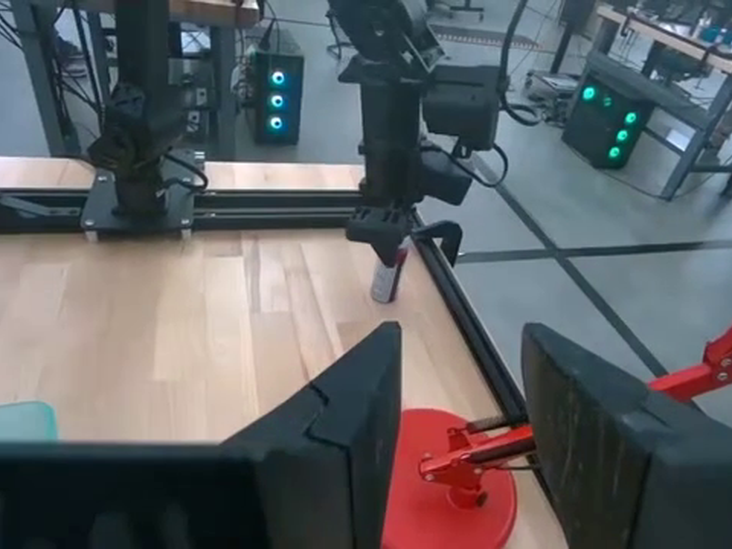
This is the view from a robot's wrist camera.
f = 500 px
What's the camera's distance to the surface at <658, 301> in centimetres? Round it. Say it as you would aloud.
two hundred thirty centimetres
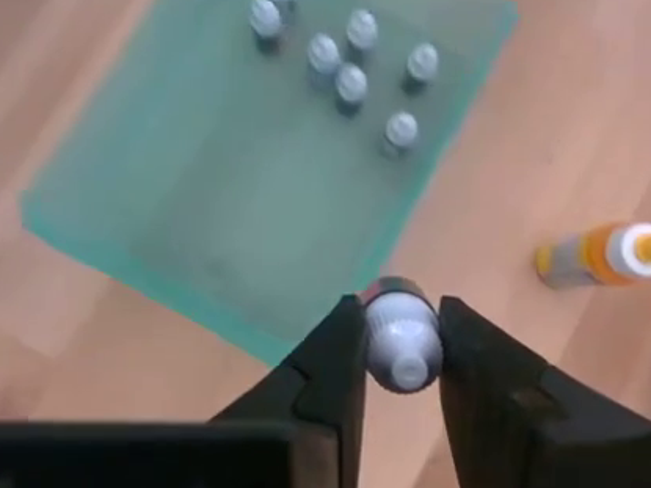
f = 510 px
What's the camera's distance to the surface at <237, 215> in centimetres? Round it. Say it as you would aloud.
thirty-four centimetres
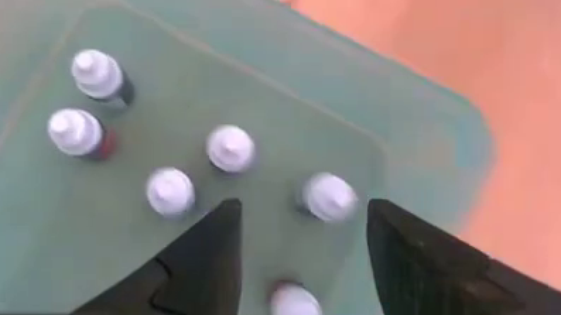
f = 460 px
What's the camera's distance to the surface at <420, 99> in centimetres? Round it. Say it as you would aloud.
twenty-three centimetres
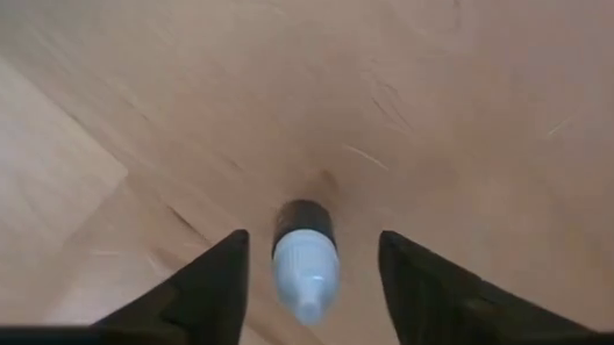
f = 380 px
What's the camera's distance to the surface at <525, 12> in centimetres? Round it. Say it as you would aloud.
eleven centimetres
